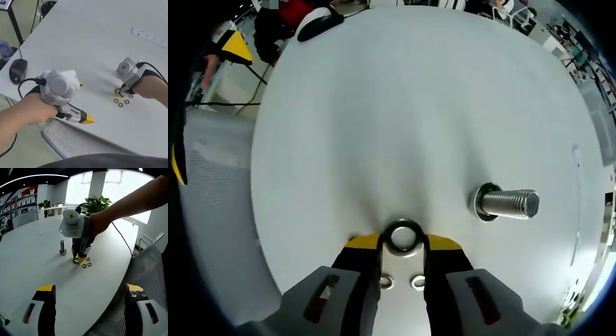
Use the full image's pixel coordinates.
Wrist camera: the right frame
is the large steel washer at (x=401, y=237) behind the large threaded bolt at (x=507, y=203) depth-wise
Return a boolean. True
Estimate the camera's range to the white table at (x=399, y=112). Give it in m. 0.141 m
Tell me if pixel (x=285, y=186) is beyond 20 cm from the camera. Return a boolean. False
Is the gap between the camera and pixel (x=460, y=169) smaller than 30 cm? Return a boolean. True
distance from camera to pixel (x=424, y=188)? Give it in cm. 12.9 cm
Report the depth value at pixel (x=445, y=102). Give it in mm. 142 mm
